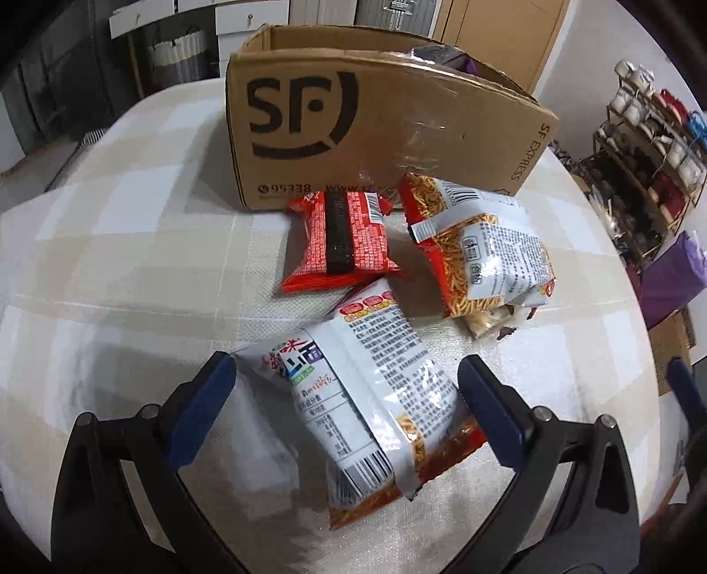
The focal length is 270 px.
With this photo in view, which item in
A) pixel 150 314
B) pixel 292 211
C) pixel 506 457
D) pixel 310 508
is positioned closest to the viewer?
pixel 506 457

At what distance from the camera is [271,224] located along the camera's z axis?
0.550 feet

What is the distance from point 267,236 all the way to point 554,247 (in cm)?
23.4

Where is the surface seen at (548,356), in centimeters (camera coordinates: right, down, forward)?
(13.4, 5.0, 13.7)

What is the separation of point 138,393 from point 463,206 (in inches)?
8.00

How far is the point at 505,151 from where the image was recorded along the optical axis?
15.8 centimetres

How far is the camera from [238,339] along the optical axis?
0.130 metres

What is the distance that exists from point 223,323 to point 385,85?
15.3 cm

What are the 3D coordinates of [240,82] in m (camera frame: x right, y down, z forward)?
(-0.051, -0.095, 0.098)

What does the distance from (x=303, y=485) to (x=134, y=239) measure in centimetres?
18.6

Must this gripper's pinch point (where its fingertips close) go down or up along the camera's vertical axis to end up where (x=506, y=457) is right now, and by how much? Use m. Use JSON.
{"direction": "down", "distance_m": 0.022}

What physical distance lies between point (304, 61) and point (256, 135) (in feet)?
0.164

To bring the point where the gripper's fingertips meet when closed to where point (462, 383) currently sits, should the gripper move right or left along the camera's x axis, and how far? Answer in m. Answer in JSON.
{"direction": "right", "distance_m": 0.050}

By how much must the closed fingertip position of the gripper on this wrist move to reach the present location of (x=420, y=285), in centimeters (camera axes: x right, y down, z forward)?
(4.5, -3.1, 3.0)

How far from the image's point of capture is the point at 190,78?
1001 millimetres

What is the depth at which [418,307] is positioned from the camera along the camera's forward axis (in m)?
0.153

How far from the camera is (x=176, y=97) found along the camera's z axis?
272mm

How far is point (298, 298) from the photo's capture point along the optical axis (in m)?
0.147

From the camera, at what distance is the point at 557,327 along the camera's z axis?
5.84 inches

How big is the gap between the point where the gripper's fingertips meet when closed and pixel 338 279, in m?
0.038

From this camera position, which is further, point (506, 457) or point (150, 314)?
point (150, 314)

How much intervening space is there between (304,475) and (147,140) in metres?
0.335

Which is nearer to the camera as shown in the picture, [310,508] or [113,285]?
[310,508]

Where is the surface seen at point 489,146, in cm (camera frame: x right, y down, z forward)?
(10.2, -9.4, 15.5)

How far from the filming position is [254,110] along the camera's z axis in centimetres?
11.4

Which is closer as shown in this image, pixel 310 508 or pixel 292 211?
pixel 310 508

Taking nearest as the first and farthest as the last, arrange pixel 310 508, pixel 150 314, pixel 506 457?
pixel 506 457, pixel 310 508, pixel 150 314
